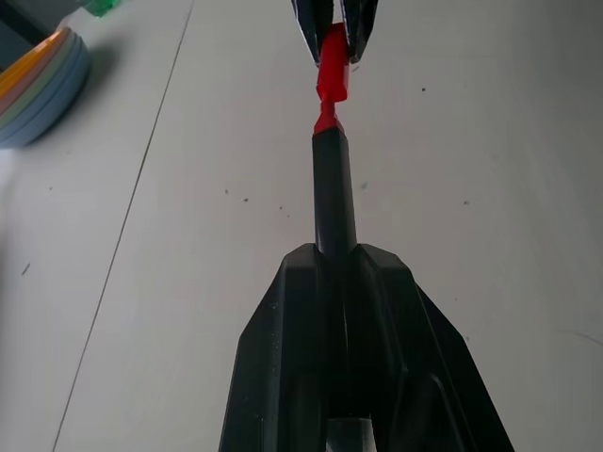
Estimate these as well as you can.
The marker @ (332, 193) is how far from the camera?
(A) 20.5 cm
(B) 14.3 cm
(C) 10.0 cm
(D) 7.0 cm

C

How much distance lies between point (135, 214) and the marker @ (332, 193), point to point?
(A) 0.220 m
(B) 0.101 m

A

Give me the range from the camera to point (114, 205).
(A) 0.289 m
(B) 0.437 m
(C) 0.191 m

A

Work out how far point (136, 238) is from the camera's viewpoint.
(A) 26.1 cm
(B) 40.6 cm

A

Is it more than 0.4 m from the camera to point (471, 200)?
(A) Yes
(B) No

B

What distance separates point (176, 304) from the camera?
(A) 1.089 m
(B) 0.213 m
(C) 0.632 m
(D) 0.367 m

B

